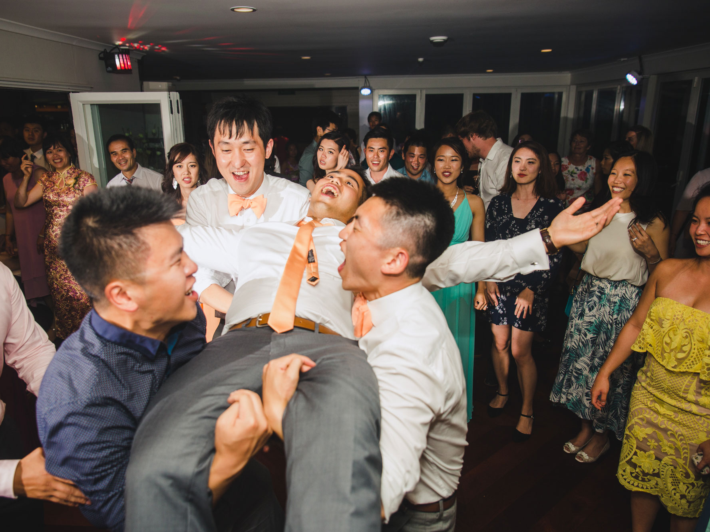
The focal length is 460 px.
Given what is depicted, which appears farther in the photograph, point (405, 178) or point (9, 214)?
point (9, 214)

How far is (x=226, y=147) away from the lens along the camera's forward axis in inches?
88.0

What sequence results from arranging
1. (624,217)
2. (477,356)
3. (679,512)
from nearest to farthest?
(679,512) → (624,217) → (477,356)

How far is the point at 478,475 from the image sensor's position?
8.45ft

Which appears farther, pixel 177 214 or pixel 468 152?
pixel 468 152

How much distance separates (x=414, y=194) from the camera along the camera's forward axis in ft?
4.14

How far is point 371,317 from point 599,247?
185cm

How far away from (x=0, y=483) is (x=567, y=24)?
210 inches

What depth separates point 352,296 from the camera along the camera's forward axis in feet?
5.30

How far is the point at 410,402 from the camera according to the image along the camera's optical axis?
3.50 ft

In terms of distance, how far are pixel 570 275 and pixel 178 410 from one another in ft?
11.0

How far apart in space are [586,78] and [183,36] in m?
7.56

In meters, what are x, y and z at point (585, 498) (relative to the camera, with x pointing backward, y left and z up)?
(-2.42, -1.19, -1.20)

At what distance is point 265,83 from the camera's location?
10.1 meters

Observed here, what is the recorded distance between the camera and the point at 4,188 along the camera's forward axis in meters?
3.83

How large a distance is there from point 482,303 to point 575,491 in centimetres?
112

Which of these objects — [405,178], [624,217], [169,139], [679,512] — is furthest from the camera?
[169,139]

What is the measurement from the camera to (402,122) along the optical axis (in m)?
10.2

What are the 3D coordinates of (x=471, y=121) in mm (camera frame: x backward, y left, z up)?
(-4212, -1049, 1310)

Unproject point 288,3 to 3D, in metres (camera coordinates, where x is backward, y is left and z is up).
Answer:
(-3.41, 0.50, 1.95)

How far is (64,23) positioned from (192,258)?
3.80 metres

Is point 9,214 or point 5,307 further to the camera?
point 9,214

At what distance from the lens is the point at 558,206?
283 centimetres
